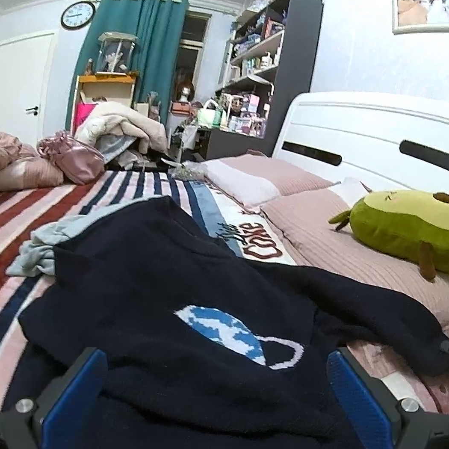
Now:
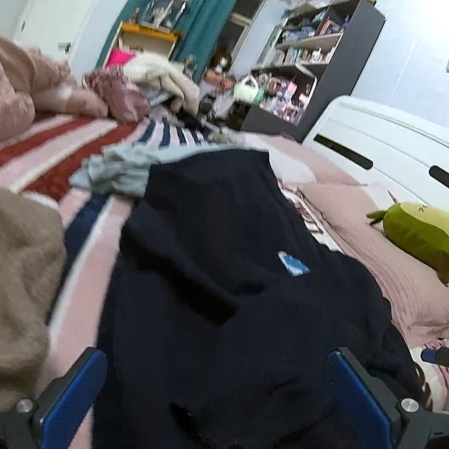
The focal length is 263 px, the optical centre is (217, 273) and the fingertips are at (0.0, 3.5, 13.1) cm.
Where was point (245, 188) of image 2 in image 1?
[133, 249]
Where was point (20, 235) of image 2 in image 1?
out of view
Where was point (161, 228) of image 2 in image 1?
[49, 314]
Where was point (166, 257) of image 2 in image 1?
[43, 345]
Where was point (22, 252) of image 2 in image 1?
out of view
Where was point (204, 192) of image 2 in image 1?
[95, 264]
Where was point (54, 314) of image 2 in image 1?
out of view
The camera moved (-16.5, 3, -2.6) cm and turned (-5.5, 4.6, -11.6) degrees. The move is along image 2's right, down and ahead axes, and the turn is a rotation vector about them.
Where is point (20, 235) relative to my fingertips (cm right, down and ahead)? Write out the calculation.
Same point in image 1: out of view, so can't triangulate
Depth ≈ 17.2 cm
Right of the camera ≈ -16.4 cm
Down from the camera ≈ -3.2 cm
From the fingertips = (right, down, depth) - fingertips = (-16.4, -3.2, 17.2) - (0.0, 3.5, 13.1) = (-16.4, -6.7, 4.1) cm
If I closed now, would that point be between the fingertips? no
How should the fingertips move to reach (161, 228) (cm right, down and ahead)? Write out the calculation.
Same point in image 1: (49, 314)
Lens distortion: too large to triangulate
Depth ≈ 27.4 cm
Right of the camera ≈ -6.0 cm
Down from the camera ≈ -4.8 cm
From the fingertips = (right, down, depth) - fingertips = (-6.0, -4.8, 27.4) - (0.0, 3.5, 13.1) = (-6.0, -8.3, 14.3) cm
If I closed now, would that point be between the fingertips? no
